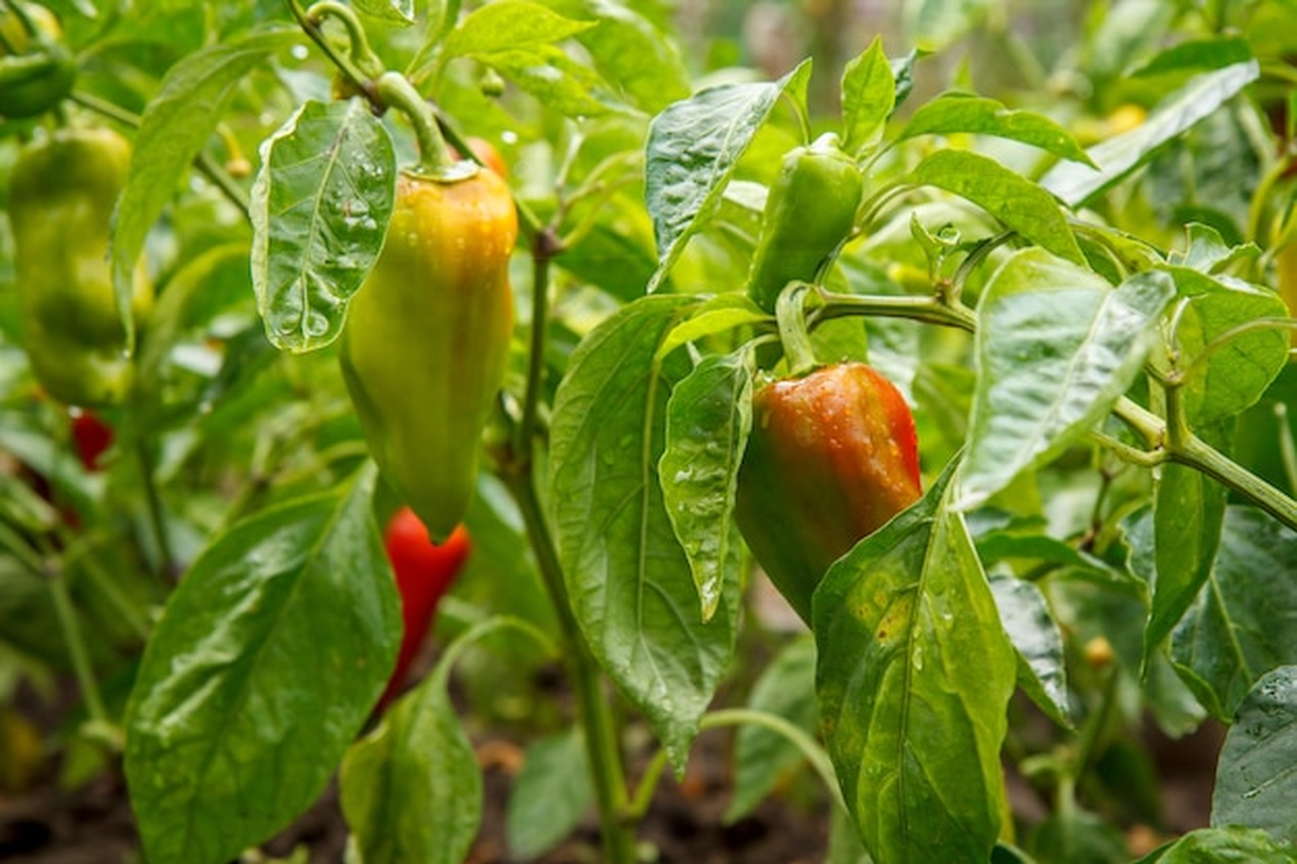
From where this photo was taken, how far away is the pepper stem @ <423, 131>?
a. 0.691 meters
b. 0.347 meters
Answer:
a
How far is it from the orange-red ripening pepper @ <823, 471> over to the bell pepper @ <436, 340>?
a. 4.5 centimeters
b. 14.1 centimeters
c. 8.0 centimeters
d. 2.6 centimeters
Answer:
b
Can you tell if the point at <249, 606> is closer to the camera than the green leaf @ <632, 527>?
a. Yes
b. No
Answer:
b
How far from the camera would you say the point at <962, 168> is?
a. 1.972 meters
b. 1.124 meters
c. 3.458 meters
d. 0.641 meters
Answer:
d
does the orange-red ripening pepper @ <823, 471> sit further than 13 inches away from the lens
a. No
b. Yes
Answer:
b
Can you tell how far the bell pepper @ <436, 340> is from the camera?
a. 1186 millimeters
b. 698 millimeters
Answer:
b
